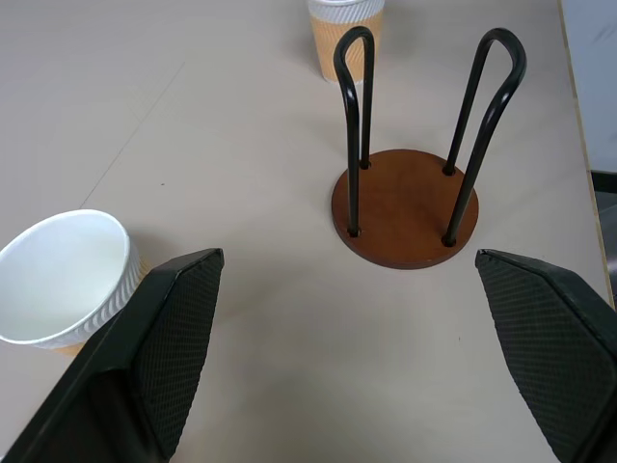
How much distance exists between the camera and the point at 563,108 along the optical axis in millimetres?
319

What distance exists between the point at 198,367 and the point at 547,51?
42.6cm

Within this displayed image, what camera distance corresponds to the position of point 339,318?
0.245 meters

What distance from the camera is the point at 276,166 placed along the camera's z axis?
323 mm

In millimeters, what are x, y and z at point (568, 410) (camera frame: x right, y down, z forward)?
(47, 32, 68)

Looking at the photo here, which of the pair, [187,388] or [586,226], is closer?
[187,388]

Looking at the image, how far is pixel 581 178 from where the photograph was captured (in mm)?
280

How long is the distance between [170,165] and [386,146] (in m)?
0.191

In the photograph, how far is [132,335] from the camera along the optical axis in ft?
0.204

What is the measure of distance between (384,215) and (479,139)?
10.3 centimetres

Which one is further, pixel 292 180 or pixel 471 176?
pixel 292 180

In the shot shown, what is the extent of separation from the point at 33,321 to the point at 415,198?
0.803 feet

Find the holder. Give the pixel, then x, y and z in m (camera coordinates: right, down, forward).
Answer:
(410, 198), at (0.074, -0.025, 0.279)

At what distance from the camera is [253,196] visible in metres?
0.309

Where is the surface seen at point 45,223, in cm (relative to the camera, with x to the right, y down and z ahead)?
(-14.1, -0.5, 20.2)

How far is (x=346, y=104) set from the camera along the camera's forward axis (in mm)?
182

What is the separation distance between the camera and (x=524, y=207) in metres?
0.272

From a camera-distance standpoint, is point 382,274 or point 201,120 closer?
point 382,274
